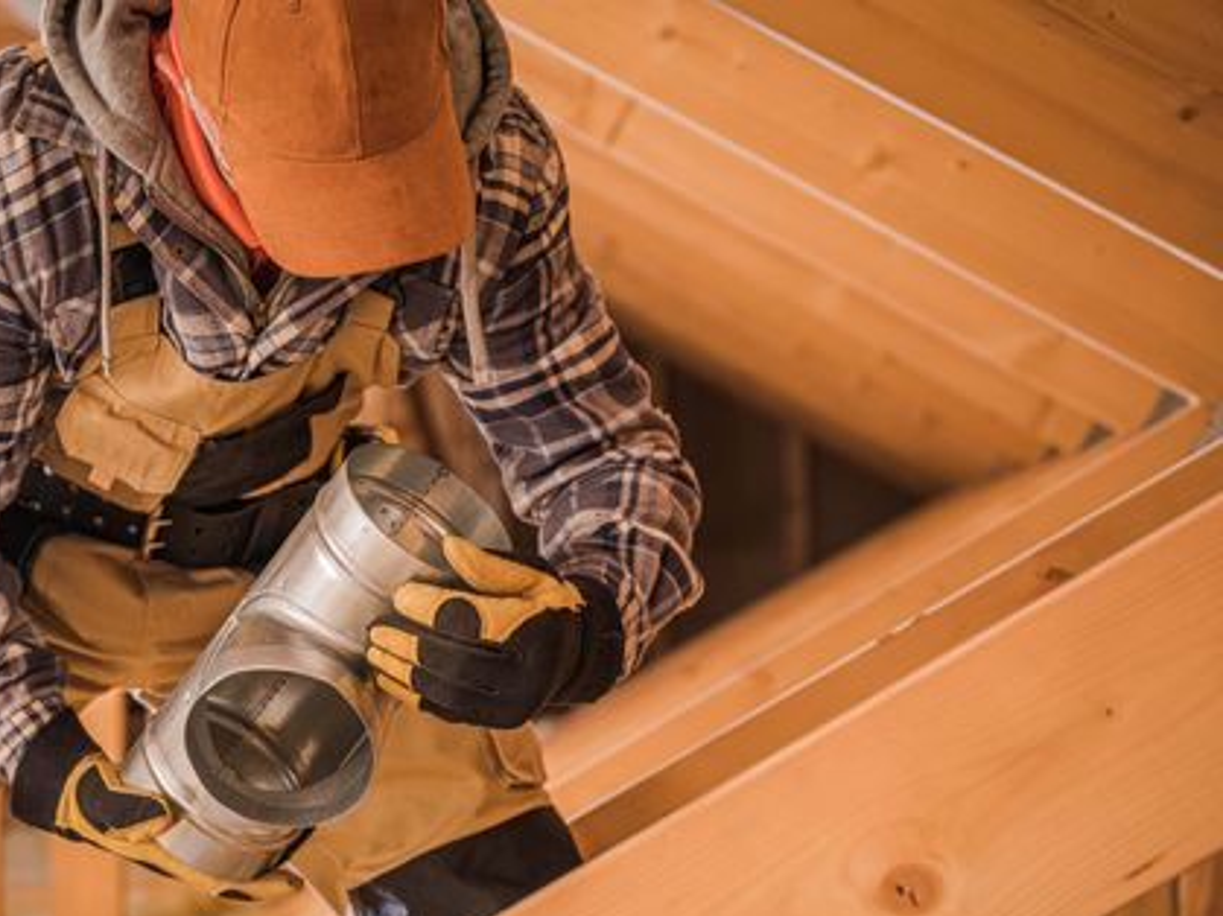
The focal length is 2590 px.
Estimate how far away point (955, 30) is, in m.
1.816
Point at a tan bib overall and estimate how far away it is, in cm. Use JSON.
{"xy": [100, 631], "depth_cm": 193.5}
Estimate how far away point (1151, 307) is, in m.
2.275
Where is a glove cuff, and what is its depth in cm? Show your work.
Position in the image: (593, 646)
Edges: (588, 701), (602, 584)
Apparent size = sqrt((602 - 588)^2 + (701 - 584)^2) = 118 px
True size ≈ 8.0 cm
Distance = focal length * true size / apparent size = 2590 * 8.0 / 118 = 175.6 cm
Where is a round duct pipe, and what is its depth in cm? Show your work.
Position in the image: (302, 666)
Edges: (185, 859), (424, 462)
Apparent size = sqrt((424 - 185)^2 + (859 - 462)^2) = 463 px
True size ≈ 30.4 cm
Distance = focal length * true size / apparent size = 2590 * 30.4 / 463 = 170.1 cm
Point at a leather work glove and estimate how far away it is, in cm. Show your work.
Position in the image: (112, 812)
Edges: (21, 757), (267, 899)
Apparent size = sqrt((267 - 21)^2 + (899 - 757)^2) = 284 px
True size ≈ 19.1 cm
Distance = focal length * true size / apparent size = 2590 * 19.1 / 284 = 174.2 cm
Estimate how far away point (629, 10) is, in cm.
230.4
